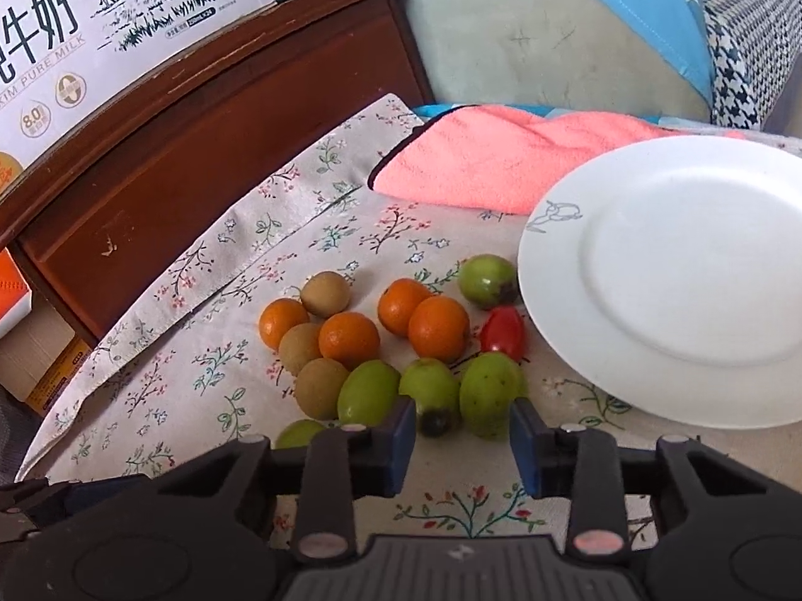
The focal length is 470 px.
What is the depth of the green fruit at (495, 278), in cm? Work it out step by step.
True size ≈ 3.1 cm
Opposite edges: (460, 289), (517, 273)
Apparent size = √((517 − 460)² + (289 − 273)²) = 59 px
Depth = focal length × true size ÷ apparent size = 470 × 3.1 ÷ 59 = 24.7 cm
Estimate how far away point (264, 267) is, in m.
0.353
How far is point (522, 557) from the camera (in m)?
0.054
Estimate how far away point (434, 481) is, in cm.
18.3
